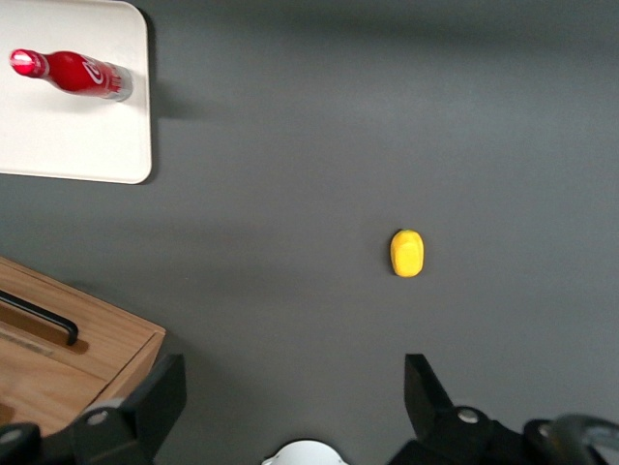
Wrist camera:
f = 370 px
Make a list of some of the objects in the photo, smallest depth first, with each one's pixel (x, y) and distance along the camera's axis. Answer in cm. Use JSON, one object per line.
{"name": "red bottle", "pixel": [73, 73], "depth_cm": 44.9}
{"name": "wooden drawer box", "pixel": [45, 381], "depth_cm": 48.1}
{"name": "yellow computer mouse", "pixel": [406, 245], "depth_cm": 58.9}
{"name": "white tray", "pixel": [45, 131], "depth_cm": 59.4}

